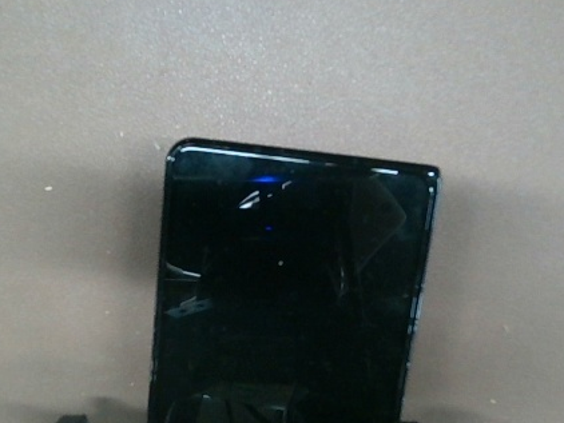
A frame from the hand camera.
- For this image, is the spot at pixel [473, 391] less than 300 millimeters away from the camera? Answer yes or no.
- yes
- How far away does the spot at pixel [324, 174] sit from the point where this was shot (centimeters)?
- about 13.2 centimeters
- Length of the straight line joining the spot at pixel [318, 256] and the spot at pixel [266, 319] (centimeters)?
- about 2.2 centimeters
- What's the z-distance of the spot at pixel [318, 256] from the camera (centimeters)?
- about 13.5 centimeters
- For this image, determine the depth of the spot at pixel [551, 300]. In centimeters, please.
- about 14.6 centimeters
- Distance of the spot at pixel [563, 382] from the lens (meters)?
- about 0.150 meters
